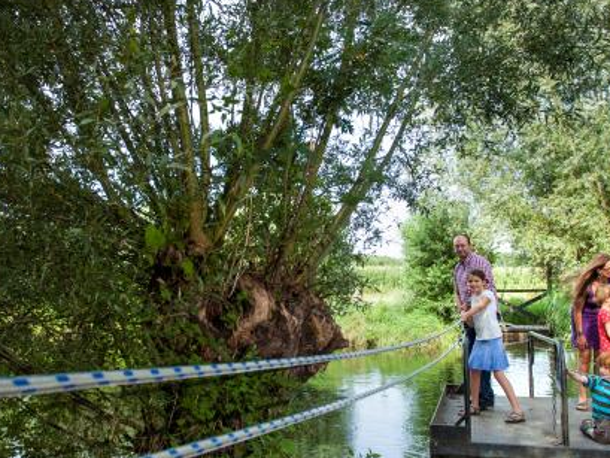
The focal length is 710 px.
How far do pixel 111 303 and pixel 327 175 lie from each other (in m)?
2.47

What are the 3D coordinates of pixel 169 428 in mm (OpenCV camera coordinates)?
(-802, 1180, 4113)

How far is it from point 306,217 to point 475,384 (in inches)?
162

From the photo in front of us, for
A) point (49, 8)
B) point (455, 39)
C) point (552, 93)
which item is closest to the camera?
point (49, 8)

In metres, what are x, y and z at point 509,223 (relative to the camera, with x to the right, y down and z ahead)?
(6.36, -0.17, 22.38)

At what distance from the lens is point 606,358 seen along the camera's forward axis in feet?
23.8

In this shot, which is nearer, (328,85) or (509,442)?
(328,85)

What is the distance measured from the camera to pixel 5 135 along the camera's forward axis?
10.4ft

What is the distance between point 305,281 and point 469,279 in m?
2.80

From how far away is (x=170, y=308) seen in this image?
4079 millimetres

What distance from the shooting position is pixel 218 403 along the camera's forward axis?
416 cm

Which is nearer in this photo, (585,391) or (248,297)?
(248,297)

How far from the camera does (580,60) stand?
23.2ft

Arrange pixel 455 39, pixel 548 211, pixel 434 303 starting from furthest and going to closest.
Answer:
pixel 434 303 > pixel 548 211 > pixel 455 39

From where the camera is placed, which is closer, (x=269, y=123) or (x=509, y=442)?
(x=269, y=123)

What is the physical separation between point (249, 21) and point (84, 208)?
68.4 inches

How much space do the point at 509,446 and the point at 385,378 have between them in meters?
8.18

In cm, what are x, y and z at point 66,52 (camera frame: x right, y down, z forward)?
(-128, -94, 379)

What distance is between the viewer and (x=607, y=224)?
20179mm

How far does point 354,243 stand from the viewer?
702cm

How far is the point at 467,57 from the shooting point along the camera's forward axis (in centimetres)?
665

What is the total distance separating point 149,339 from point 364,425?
767 centimetres

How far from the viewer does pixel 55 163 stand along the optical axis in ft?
11.5
